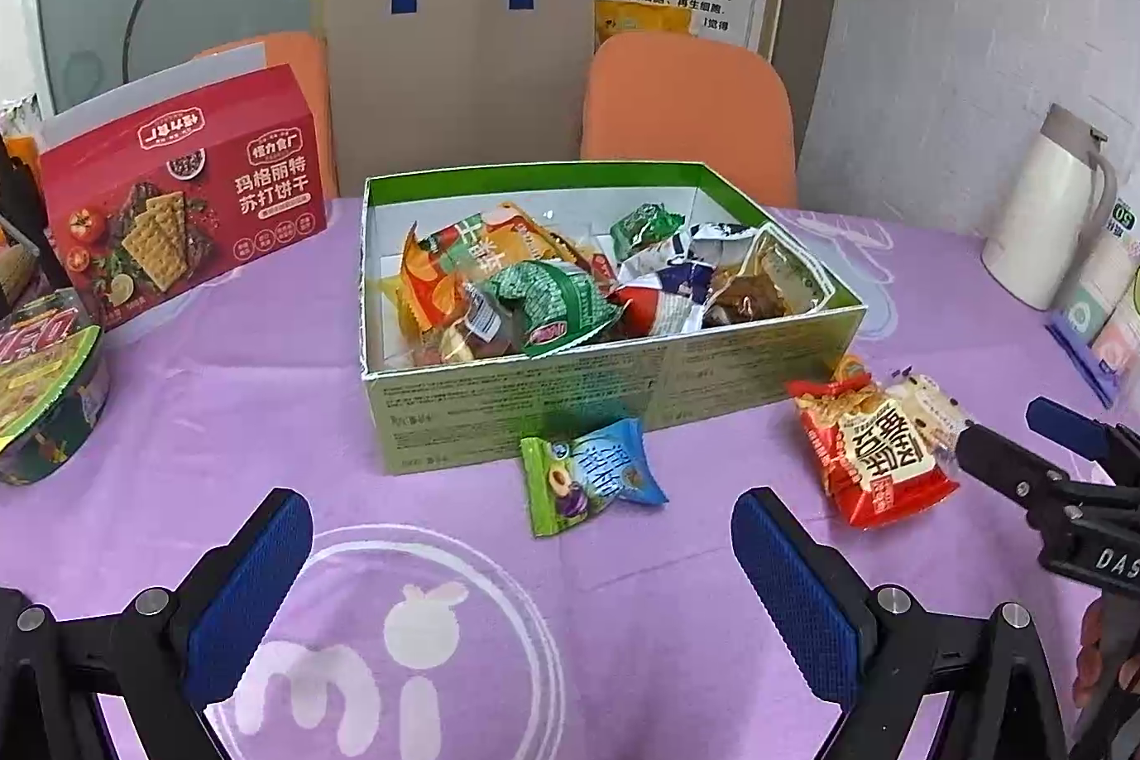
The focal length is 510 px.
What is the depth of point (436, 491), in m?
0.235
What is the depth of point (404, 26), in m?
0.643
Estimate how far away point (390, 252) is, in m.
0.385
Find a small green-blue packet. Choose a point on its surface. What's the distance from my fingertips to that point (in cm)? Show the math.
Where the fingertips would meet: at (521, 479), depth ≈ 13.1 cm
Small green-blue packet: at (591, 474), depth ≈ 22.0 cm
Ahead = object depth - fingertip depth = 22.0 - 13.1 = 8.9 cm
Right of the fingertips ≈ 3.1 cm
Down from the fingertips ≈ 2.2 cm
Total distance = √(ahead² + right² + down²) = √(8.9² + 3.1² + 2.2²) = 9.7 cm
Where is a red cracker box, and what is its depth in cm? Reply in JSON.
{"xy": [181, 195], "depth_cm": 30.9}
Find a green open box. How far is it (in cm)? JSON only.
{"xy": [520, 406], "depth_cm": 22.6}
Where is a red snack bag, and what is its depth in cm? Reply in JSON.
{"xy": [880, 456], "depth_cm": 21.1}
